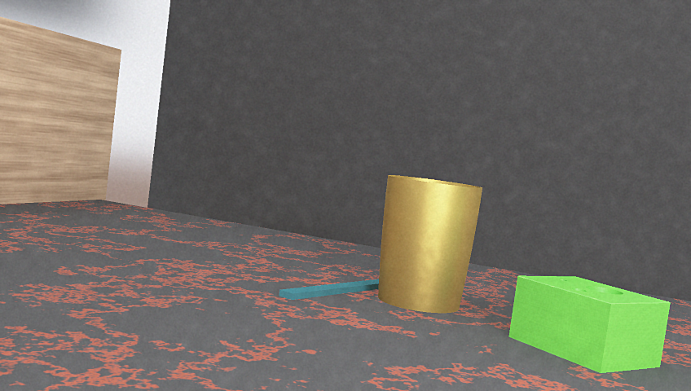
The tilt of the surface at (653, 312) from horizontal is 90°.
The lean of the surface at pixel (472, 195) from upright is 1°.
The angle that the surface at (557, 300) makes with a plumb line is 0°.
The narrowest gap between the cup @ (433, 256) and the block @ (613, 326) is 2.5 inches.
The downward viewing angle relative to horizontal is 4°.
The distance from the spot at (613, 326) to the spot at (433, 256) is 6.1 inches.
